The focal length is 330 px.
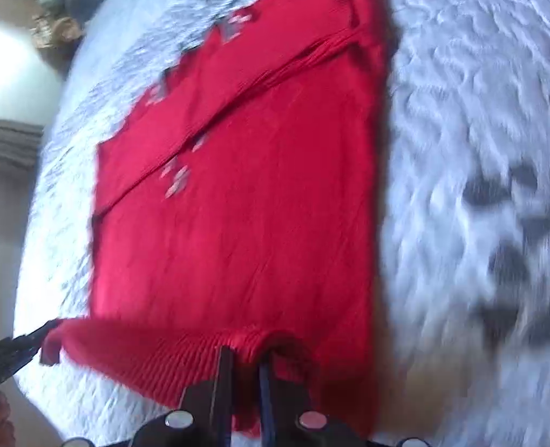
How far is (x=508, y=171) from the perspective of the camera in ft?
0.448

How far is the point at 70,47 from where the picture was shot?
145.5cm

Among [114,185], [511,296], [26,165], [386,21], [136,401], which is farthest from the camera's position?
[26,165]

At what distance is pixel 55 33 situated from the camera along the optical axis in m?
1.324

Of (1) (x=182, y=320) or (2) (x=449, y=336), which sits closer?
(2) (x=449, y=336)

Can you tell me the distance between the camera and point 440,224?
0.524 feet

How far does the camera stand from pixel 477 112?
155mm

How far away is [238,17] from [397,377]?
1.312ft

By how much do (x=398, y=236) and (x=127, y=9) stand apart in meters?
1.017

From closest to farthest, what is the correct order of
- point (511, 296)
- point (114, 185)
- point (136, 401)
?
point (511, 296), point (136, 401), point (114, 185)

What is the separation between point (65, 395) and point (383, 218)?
56.2 cm

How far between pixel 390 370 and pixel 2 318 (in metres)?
1.560

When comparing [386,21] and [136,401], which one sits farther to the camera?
[136,401]

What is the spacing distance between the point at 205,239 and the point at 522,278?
0.232 meters

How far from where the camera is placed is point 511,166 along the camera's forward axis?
13.6cm

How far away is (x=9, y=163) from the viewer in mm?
1136

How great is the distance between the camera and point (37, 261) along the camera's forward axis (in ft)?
2.208

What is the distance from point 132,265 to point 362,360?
282 millimetres

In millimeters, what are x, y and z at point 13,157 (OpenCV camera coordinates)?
(-1156, -357, 1137)

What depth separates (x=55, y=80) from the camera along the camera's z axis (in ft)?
4.840

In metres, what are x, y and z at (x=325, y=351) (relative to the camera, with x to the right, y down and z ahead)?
(0.030, 0.072, 0.177)

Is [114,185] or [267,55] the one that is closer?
[267,55]

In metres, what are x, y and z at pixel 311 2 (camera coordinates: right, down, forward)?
(0.038, -0.206, 0.256)
